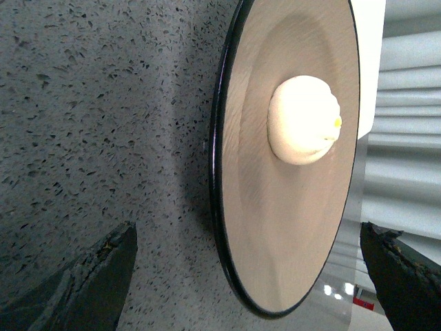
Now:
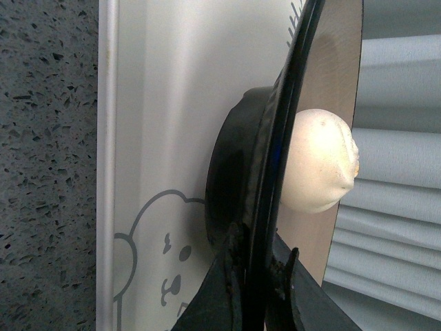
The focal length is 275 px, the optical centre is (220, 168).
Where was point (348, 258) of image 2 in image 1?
[406, 124]
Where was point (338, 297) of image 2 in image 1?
[399, 157]
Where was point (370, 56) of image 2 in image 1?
out of view
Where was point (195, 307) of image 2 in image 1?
on the gripper
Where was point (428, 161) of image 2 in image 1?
out of view
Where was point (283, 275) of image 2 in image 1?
on the gripper
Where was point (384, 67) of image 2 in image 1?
out of view
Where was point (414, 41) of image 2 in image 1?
out of view
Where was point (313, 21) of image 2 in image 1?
on the gripper
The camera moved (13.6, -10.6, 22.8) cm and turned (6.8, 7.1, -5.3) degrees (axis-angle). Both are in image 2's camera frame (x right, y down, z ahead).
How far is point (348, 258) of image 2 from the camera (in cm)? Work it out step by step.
In image 1: (406, 124)
Lens distortion: small
With the camera's turn undone = (406, 124) rotated by (-6.8, -7.1, 5.3) degrees = (360, 173)
Parallax in y = 173 - 258 = -85 px
Pixels from centre = 173 - 168 = 5 px
Depth = (focal length * move down - pixels from centre * move ahead) / parallax = (275 * (-10.6) - 5 * 22.8) / (-85) = (-2915 - 114) / (-85) = -3029 / (-85) = 35.6 cm
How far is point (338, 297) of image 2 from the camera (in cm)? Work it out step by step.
In image 1: (399, 157)
Lens distortion: small
With the camera's turn undone = (399, 157) rotated by (-6.8, -7.1, 5.3) degrees = (354, 203)
Parallax in y = 203 - 297 = -94 px
Pixels from centre = 203 - 168 = 35 px
Depth = (focal length * move down - pixels from centre * move ahead) / parallax = (275 * (-10.6) - 35 * 22.8) / (-94) = (-2915 - 798) / (-94) = -3713 / (-94) = 39.5 cm
